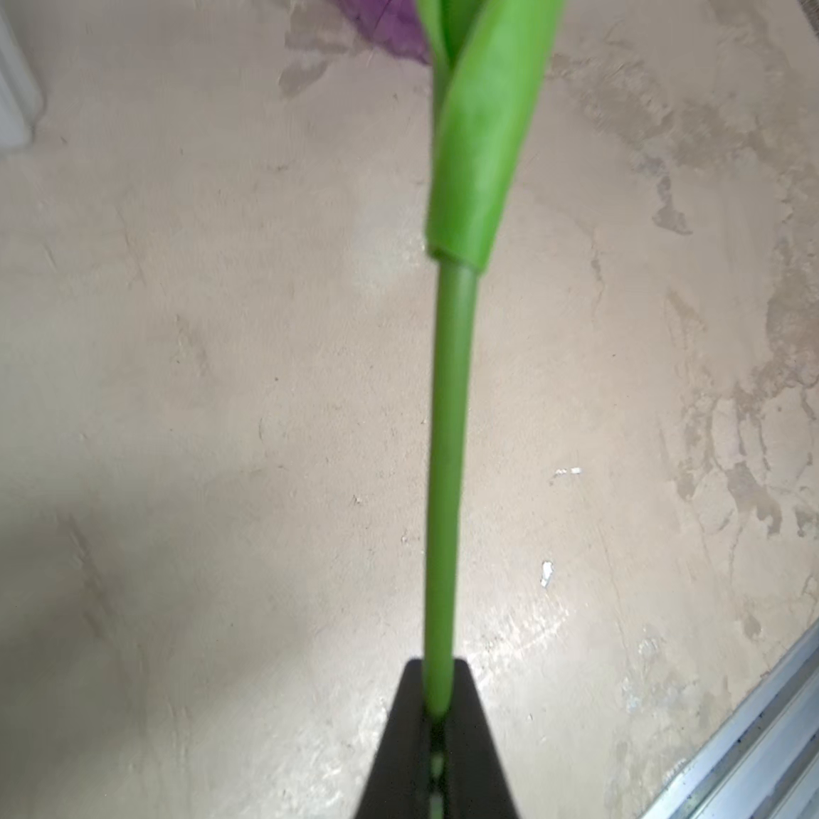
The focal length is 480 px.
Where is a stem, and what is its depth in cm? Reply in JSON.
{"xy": [454, 277], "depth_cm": 6.1}
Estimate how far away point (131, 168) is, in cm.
20.4
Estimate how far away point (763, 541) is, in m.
0.291
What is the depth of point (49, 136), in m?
0.195
